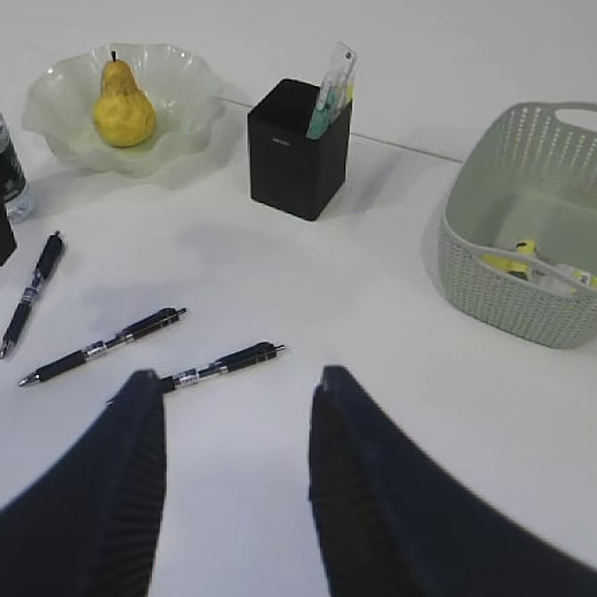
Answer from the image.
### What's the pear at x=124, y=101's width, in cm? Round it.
Maybe 6 cm.

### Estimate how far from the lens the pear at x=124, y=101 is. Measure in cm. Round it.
Approximately 71 cm.

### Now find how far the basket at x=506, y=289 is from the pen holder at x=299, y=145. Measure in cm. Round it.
Roughly 21 cm.

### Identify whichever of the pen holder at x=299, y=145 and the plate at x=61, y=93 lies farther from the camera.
The plate, by depth.

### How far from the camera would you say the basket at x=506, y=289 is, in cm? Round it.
Maybe 50 cm.

